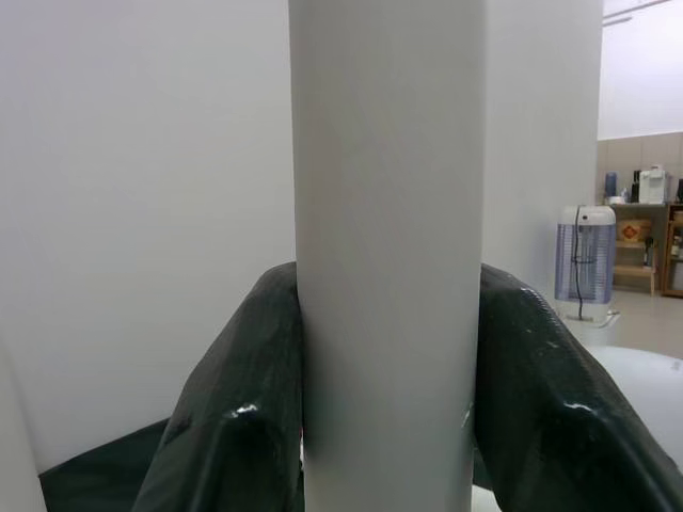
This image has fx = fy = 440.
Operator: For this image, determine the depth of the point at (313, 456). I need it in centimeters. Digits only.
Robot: 8.0
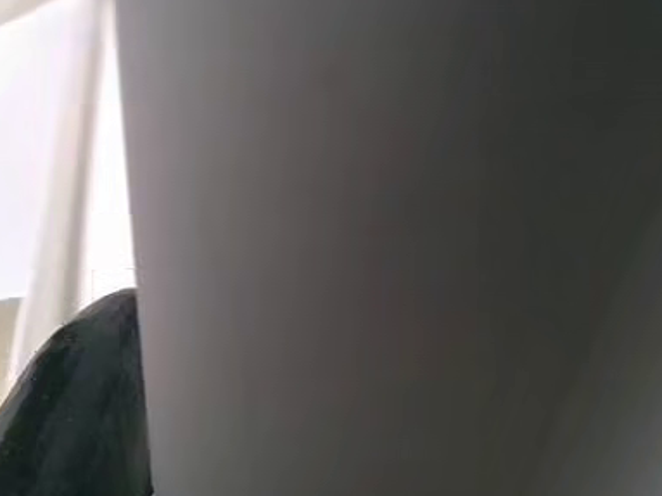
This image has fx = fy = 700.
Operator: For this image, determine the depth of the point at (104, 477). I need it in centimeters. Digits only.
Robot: 5.9
